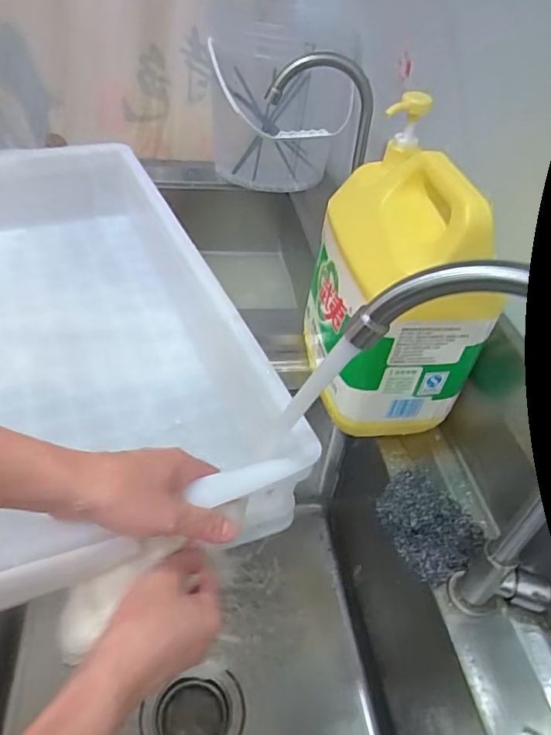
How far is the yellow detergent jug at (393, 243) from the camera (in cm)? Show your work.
Endpoints: (429, 96), (361, 437)
True size ≈ 35.3 cm
Size in pixels = sqrt((429 - 361)^2 + (437 - 96)^2) = 348 px
Focal length ≈ 540 px
Depth = focal length * true size / size in pixels = 540 * 35.3 / 348 = 54.8 cm
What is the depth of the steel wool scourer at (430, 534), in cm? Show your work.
Endpoints: (388, 480), (466, 568)
True size ≈ 10.8 cm
Size in pixels = sqrt((466 - 388)^2 + (568 - 480)^2) = 118 px
Depth = focal length * true size / size in pixels = 540 * 10.8 / 118 = 49.4 cm
